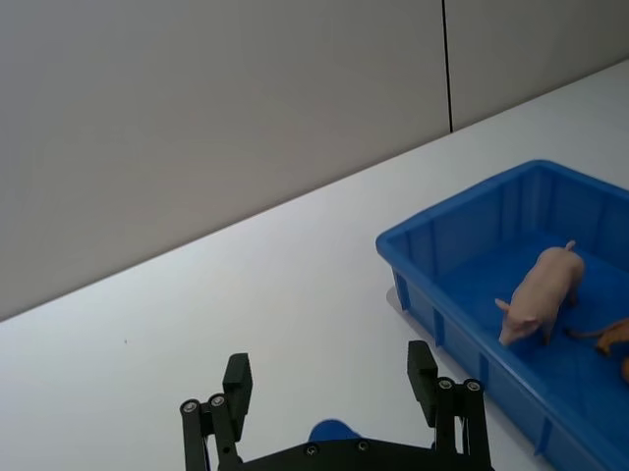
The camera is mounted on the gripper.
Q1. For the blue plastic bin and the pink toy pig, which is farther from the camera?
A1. blue plastic bin

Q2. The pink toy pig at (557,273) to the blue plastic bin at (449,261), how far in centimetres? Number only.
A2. 10

